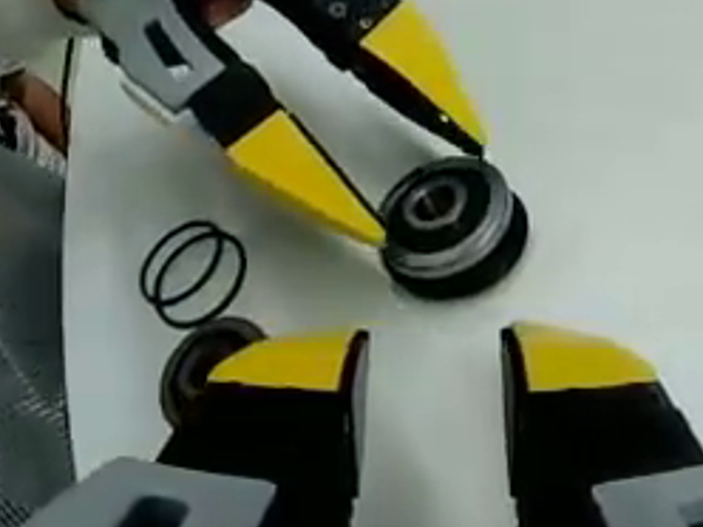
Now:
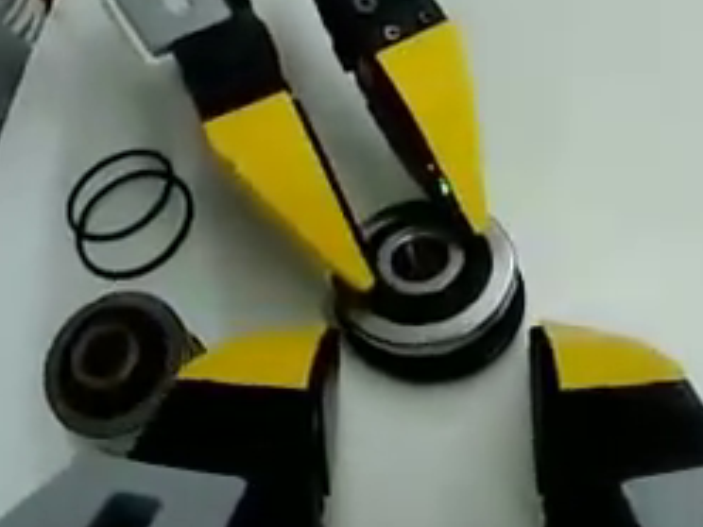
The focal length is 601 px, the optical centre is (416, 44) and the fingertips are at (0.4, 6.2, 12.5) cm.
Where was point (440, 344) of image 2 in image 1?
[455, 270]
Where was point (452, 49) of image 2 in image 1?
[416, 21]
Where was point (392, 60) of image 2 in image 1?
[374, 42]
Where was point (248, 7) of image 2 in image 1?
[235, 57]
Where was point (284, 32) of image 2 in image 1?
[272, 66]
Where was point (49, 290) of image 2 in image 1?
[144, 349]
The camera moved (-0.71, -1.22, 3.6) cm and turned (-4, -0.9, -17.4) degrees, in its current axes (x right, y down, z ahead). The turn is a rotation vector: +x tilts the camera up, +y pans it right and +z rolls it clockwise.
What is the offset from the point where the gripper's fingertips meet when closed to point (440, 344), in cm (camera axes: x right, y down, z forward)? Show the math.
In image 1: (455, 270)
Lens distortion: too large to triangulate
Estimated depth ≈ 11.1 cm
Right of the camera ≈ 0.5 cm
Down from the camera ≈ 6.1 cm
Offset = (right, down, depth) - fingertips = (0.5, 6.1, 11.1) - (0.4, 6.2, 12.5) = (0.1, -0.1, -1.4) cm
Between the fingers? yes
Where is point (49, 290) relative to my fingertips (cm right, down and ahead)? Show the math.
In image 1: (144, 349)
Lens distortion: too large to triangulate
Estimated depth ≈ 14.9 cm
Right of the camera ≈ -11.3 cm
Down from the camera ≈ 7.6 cm
Offset = (right, down, depth) - fingertips = (-11.3, 7.6, 14.9) - (0.4, 6.2, 12.5) = (-11.7, 1.4, 2.4) cm
Between the fingers? no
